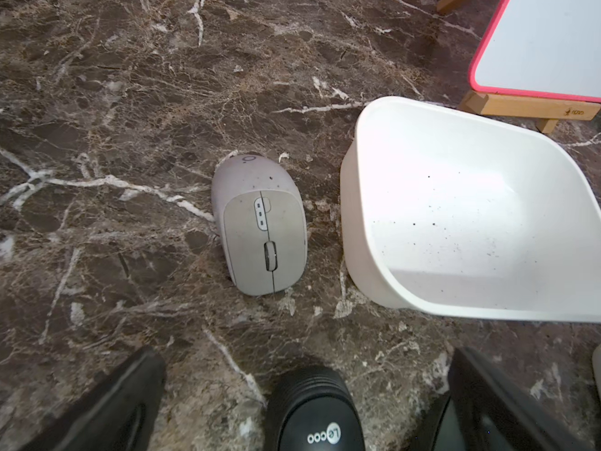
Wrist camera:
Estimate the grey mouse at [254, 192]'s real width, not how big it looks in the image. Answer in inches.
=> The grey mouse at [254, 192]: about 2.4 in.
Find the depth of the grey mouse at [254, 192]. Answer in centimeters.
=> Roughly 21.6 cm from the viewpoint.
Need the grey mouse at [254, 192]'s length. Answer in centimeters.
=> I'd put the grey mouse at [254, 192] at 9.9 cm.
